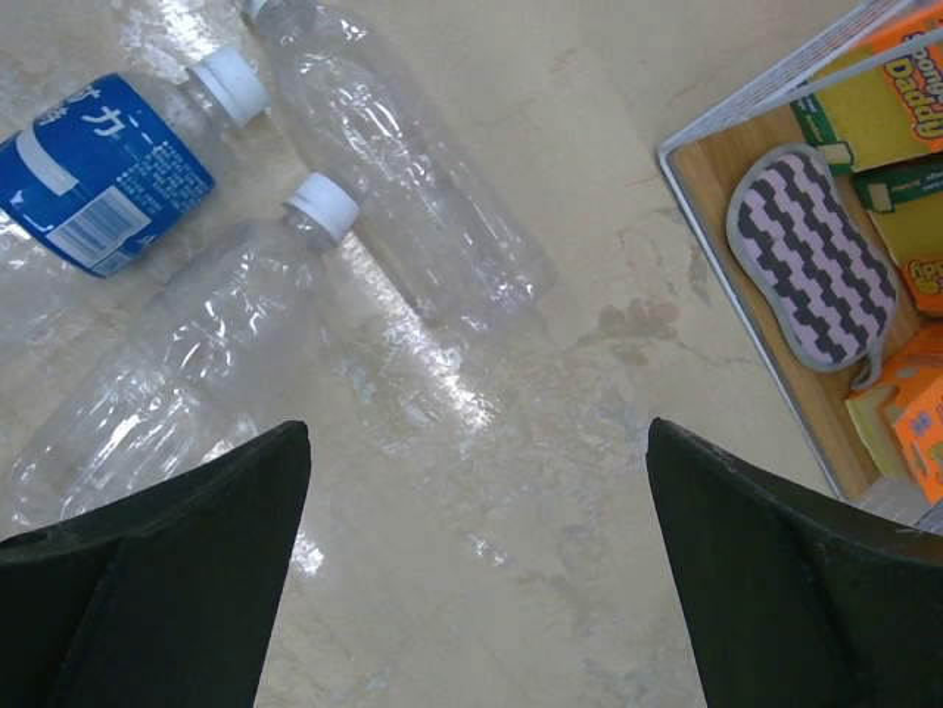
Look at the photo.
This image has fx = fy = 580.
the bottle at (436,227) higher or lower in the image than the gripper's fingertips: higher
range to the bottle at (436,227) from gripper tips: 164 millimeters
